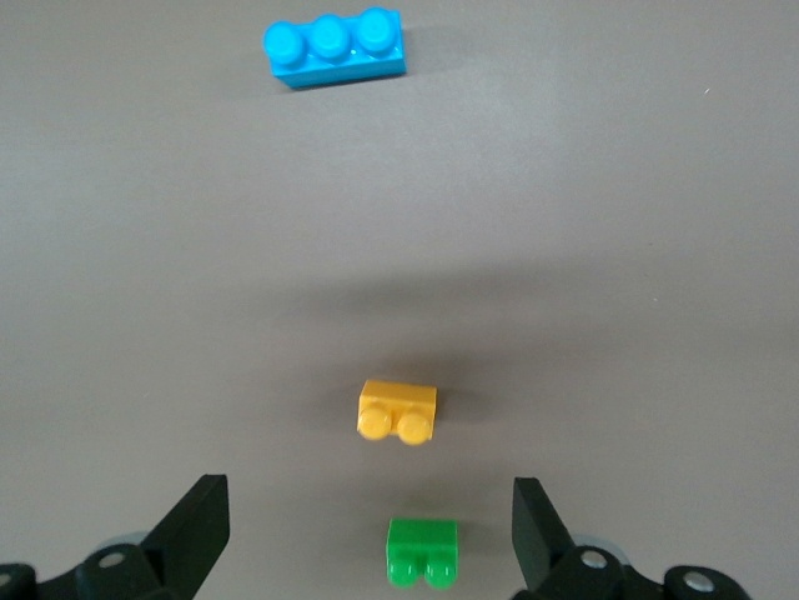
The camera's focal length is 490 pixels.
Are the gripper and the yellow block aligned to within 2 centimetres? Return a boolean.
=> false
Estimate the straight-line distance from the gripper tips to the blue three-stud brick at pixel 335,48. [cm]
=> 29.0
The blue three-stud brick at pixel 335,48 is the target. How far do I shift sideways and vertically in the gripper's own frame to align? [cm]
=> left by 3.6, up by 22.2
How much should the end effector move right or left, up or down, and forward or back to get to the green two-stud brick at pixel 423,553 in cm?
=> right by 2.8, down by 17.6, forward by 24.2
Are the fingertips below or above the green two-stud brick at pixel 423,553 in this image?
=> above
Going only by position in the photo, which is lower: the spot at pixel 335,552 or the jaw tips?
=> the spot at pixel 335,552
